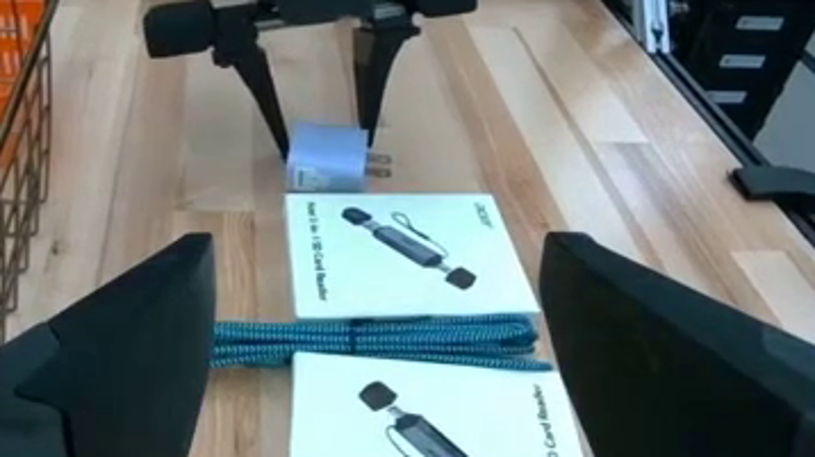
Q1. How long is the white box @ 397,255? Use mm. Reply in plain English.
A1. My estimate is 114 millimetres.

